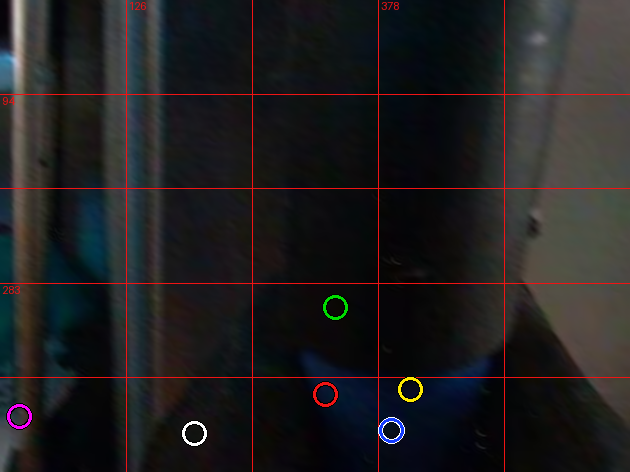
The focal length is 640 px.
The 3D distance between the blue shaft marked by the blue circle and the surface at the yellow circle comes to 0.6 centimeters.
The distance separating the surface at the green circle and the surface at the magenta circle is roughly 52.4 centimeters.
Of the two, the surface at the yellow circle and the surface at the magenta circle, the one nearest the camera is the surface at the yellow circle.
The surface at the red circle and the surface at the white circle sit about 1.4 centimeters from each other.
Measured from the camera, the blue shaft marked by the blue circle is 6.4 centimeters away.
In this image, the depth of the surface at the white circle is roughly 6.1 centimeters.
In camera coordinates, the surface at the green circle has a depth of 5.9 centimeters.
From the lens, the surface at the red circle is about 6.4 centimeters away.
